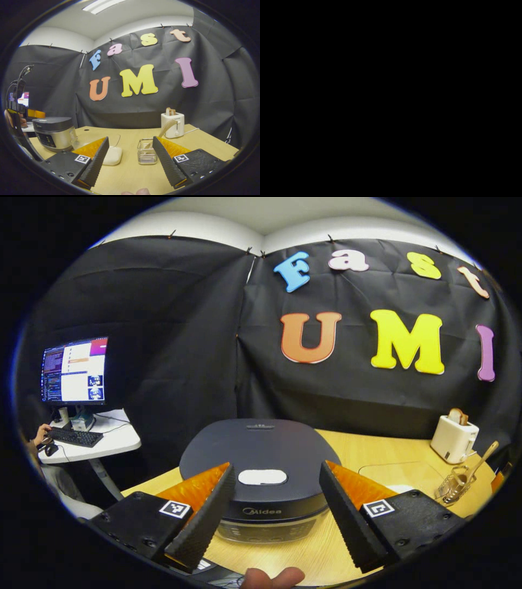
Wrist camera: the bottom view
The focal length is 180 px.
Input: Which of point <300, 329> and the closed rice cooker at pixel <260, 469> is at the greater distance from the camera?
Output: point <300, 329>
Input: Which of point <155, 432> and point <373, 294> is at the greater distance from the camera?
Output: point <155, 432>
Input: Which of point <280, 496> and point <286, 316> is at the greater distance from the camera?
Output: point <286, 316>
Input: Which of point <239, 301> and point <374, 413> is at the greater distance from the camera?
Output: point <239, 301>
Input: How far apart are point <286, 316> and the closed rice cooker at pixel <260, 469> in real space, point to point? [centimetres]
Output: 84.6
